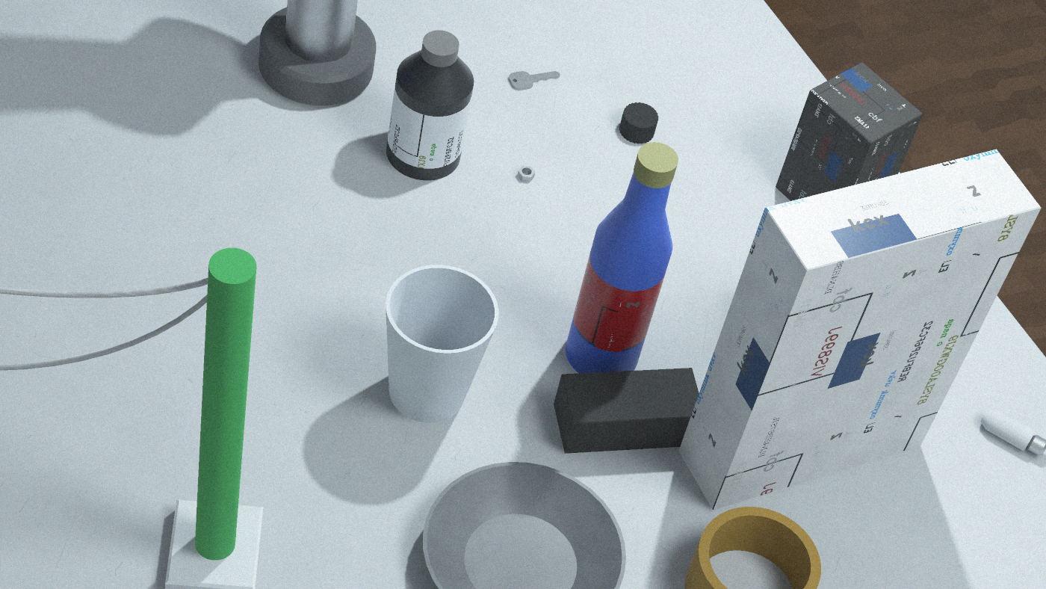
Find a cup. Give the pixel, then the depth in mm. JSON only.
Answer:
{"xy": [436, 323], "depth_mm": 1600}

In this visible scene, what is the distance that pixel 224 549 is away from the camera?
146.4 centimetres

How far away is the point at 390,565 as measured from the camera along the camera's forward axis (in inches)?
59.37

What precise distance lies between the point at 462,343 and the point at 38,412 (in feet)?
1.07

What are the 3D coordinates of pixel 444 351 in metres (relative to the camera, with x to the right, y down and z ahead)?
(-0.057, 0.042, 1.509)

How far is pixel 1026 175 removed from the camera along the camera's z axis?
120.09 inches

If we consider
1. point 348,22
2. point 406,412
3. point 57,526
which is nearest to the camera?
point 57,526

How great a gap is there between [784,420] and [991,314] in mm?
325

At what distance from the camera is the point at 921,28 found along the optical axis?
10.590 ft

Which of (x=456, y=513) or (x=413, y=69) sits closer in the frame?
(x=456, y=513)

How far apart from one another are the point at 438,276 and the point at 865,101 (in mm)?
413

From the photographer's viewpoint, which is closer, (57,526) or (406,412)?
(57,526)

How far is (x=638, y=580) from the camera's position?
153.2 centimetres

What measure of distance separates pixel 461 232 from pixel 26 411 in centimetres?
39.4

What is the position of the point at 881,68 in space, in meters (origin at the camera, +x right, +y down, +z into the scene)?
(0.549, -0.346, 3.154)

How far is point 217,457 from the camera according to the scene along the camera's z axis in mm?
1375

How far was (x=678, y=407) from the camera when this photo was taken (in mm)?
1590

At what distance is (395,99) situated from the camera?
171.6cm

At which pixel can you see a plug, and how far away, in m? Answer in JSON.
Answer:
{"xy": [1013, 431], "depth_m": 1.655}
